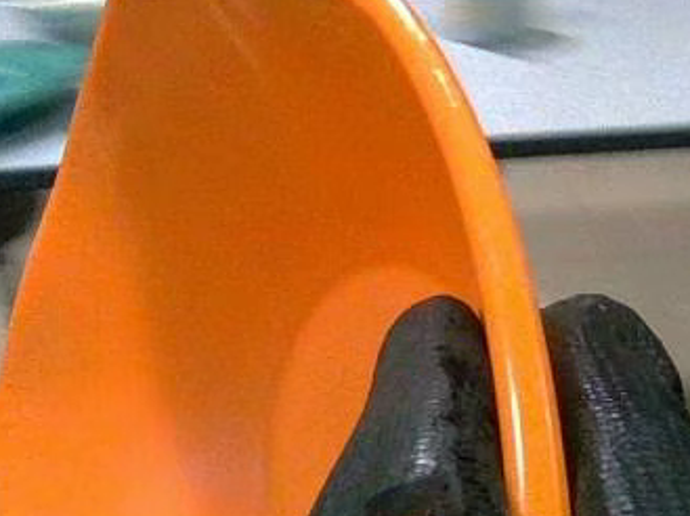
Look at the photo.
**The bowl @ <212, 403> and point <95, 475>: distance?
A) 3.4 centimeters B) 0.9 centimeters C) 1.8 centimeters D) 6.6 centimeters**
A

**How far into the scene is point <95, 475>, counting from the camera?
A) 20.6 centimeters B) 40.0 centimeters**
A

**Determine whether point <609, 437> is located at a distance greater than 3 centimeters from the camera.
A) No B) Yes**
B

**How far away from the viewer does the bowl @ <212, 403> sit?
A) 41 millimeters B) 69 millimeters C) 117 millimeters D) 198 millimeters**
D

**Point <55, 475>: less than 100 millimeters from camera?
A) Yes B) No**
B

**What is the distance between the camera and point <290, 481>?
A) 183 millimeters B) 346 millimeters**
A

